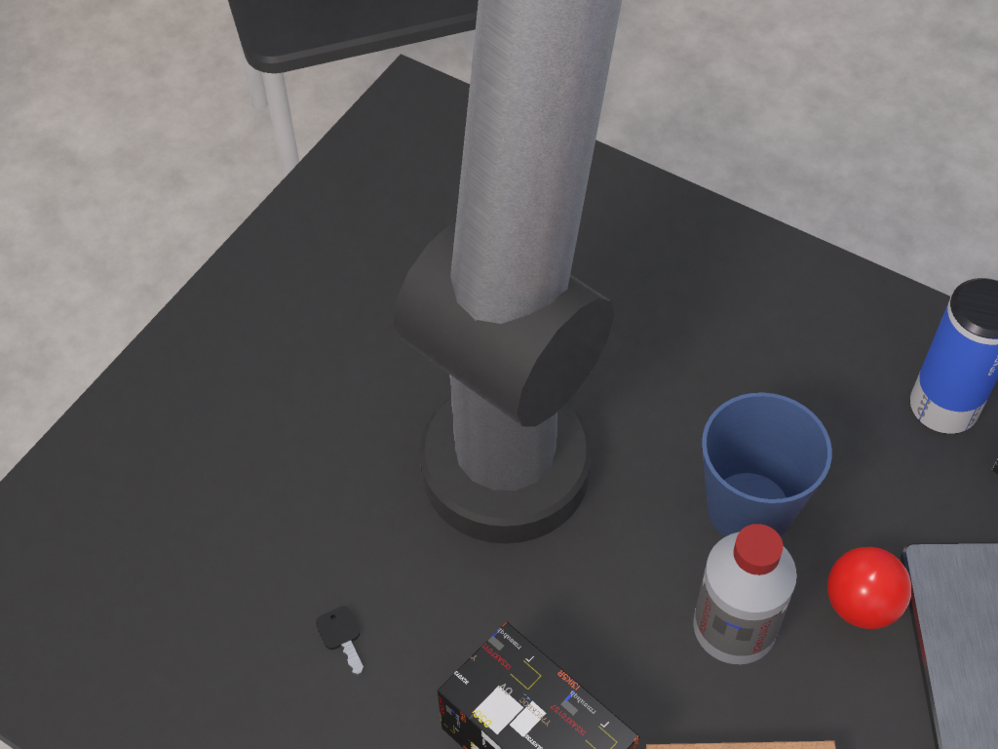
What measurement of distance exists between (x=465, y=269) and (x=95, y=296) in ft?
4.888

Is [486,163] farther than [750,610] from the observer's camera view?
No

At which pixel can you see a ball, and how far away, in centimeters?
(869, 587), 97.0 centimeters

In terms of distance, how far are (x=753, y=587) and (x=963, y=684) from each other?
7.02 inches

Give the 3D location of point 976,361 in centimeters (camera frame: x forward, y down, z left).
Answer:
(101.6, -0.9, -33.9)

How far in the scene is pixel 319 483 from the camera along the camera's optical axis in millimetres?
1082

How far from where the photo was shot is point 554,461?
3.444 feet

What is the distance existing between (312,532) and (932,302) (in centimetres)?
53.5

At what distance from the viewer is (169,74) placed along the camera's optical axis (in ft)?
8.182

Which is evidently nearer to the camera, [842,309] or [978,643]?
[978,643]

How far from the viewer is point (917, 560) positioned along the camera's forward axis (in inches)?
40.43

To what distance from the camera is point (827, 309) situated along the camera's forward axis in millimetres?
1168

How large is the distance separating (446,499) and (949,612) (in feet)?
1.193

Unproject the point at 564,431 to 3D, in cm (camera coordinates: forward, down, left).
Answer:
(106.4, 4.2, -4.9)

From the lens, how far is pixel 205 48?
2530 mm

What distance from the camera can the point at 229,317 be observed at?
1.170 meters

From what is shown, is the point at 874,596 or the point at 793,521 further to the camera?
the point at 793,521

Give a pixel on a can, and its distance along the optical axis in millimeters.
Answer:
(960, 360), 1022 millimeters

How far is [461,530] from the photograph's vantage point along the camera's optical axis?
41.28 inches
